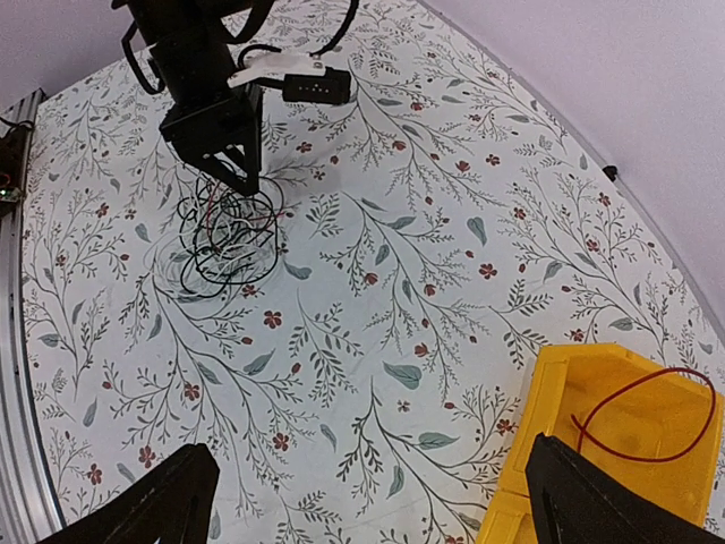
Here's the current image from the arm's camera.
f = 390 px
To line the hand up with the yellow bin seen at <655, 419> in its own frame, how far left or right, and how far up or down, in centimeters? To center the yellow bin seen at <655, 419> on the tool axis, the gripper moves 28.0 centimeters to the right and 16.2 centimeters down.
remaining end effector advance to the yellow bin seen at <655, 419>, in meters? The forward distance from the fingertips along the approach axis to the yellow bin seen at <655, 419> is 0.128 meters.
